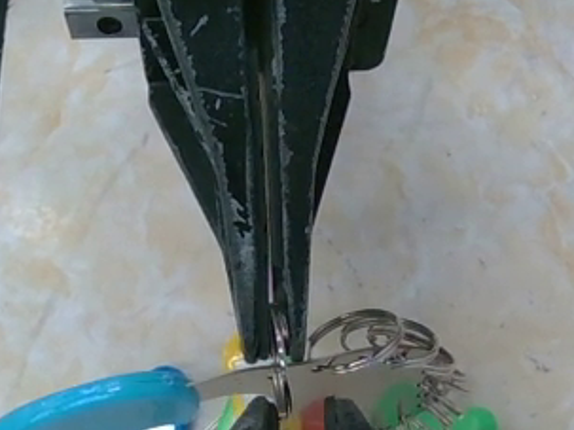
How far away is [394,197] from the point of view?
0.319 meters

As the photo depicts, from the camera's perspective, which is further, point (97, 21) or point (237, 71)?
point (97, 21)

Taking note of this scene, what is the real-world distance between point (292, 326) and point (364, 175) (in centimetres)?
18.1

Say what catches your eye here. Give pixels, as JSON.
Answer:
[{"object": "grey metal band", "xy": [232, 383]}]

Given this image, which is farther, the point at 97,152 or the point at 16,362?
the point at 97,152

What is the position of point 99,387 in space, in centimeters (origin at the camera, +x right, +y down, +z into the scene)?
(-3.5, 3.2, 13.8)

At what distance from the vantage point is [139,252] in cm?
31.8

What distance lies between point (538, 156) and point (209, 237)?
0.479ft

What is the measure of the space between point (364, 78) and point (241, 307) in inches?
8.48

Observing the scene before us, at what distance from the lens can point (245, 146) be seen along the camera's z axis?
0.461 feet

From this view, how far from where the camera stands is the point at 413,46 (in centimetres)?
35.0

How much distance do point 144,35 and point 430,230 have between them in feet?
0.565

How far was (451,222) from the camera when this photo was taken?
1.024 ft

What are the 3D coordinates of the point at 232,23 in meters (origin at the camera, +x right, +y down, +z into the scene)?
(-0.009, -0.033, 0.135)

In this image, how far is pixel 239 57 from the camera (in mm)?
137

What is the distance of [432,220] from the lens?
31.3 centimetres

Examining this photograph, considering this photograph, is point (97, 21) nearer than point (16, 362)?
Yes

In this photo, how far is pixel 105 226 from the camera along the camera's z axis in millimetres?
325
